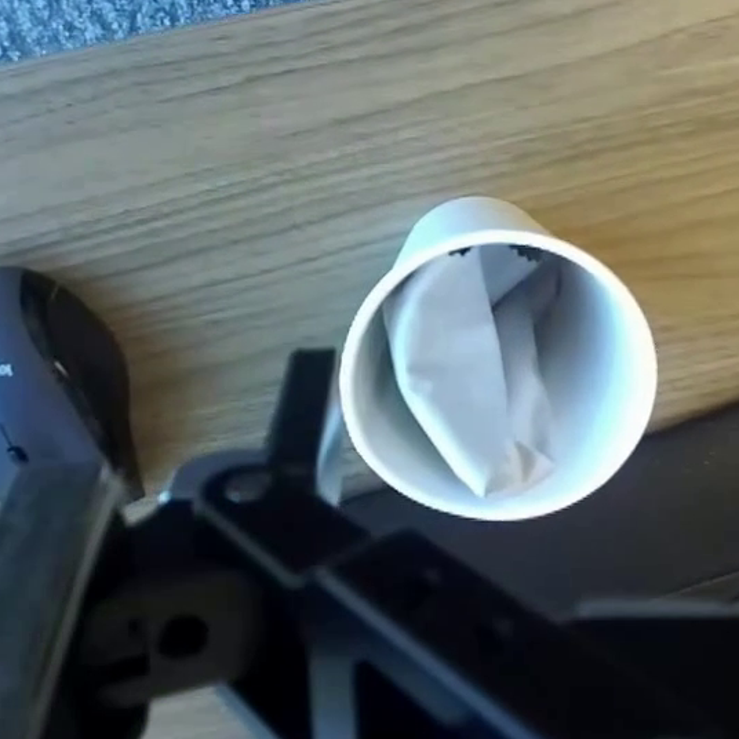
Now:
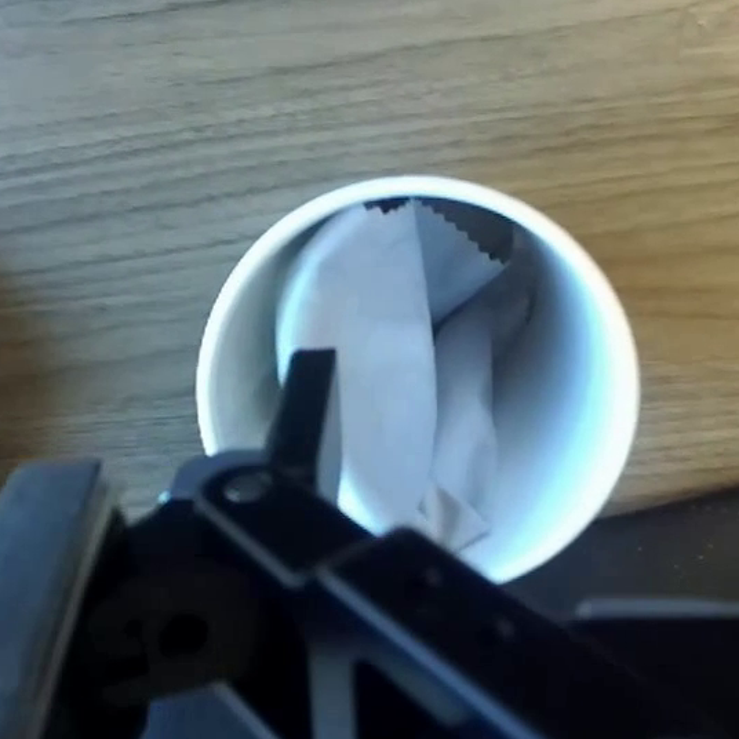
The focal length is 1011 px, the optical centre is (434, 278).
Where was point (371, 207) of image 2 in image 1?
[452, 254]
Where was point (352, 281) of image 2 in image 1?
[440, 305]
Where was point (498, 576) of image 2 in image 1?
[566, 498]
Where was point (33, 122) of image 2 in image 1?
[146, 181]
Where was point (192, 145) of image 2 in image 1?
[275, 186]
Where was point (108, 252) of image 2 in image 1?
[215, 277]
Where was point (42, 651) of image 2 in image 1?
on the gripper
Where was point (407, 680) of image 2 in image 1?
on the gripper
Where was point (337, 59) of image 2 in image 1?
[384, 108]
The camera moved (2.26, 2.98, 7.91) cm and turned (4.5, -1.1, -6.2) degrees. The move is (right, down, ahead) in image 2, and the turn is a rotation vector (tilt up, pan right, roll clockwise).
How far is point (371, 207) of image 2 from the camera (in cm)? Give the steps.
Same point in image 1: (452, 254)
Lens distortion: small
Without the rotation = (452, 254) rotated by (-4.5, 1.1, 6.2) degrees = (470, 336)
Shift in y = 336 − 207 = 129 px
Pixels from centre = 336 − 278 = 58 px
Depth = (focal length × move down − pixels from centre × move ahead) ÷ shift = (1011 × 2.98 − 58 × 7.91) ÷ 129 = (3012.78 − 458.78) ÷ 129 = 2554 ÷ 129 = 19.8 cm
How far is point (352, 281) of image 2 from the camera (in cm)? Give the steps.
Same point in image 1: (440, 305)
Lens distortion: small
Without the rotation = (440, 305) rotated by (-4.5, 1.1, 6.2) degrees = (452, 386)
Shift in y = 386 − 281 = 105 px
Pixels from centre = 386 − 278 = 108 px
Depth = (focal length × move down − pixels from centre × move ahead) ÷ shift = (1011 × 2.98 − 108 × 7.91) ÷ 105 = (3012.78 − 854.28) ÷ 105 = 2158.5 ÷ 105 = 20.6 cm
